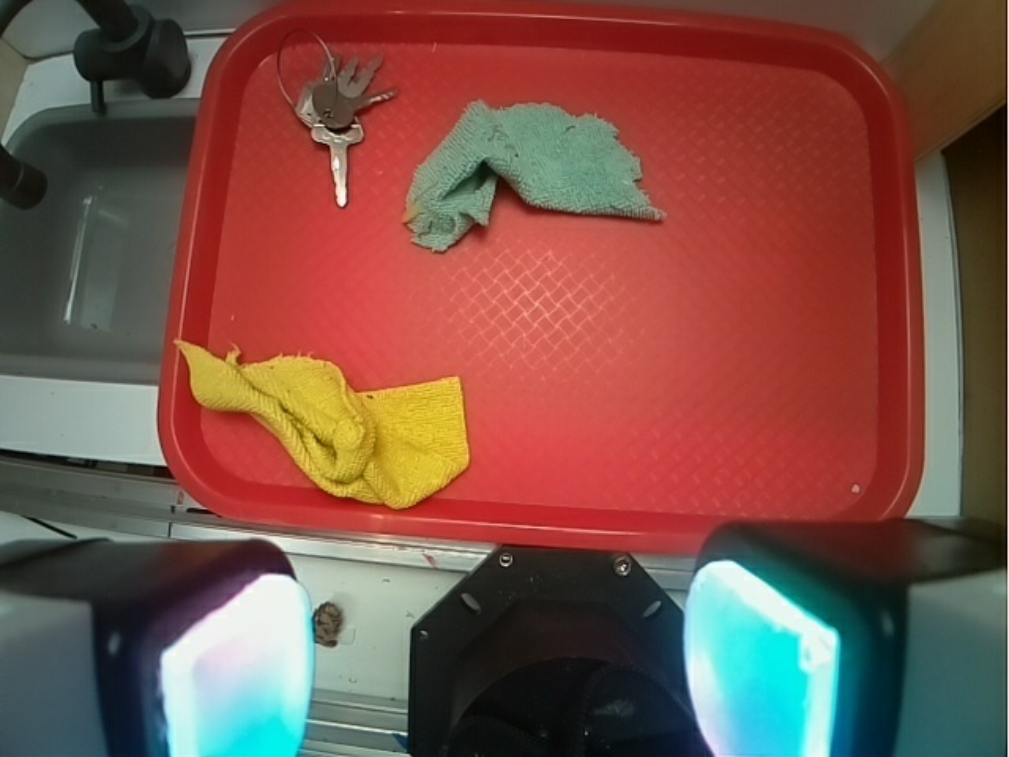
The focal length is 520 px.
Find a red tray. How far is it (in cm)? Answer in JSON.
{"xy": [661, 428], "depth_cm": 28.9}
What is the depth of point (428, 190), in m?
0.296
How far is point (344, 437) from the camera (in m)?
0.271
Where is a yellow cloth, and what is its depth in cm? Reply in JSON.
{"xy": [357, 425], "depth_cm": 27.2}
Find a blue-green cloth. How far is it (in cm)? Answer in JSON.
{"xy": [528, 166], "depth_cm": 29.8}
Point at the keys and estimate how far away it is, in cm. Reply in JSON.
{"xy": [335, 109], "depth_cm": 30.9}
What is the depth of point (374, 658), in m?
0.292
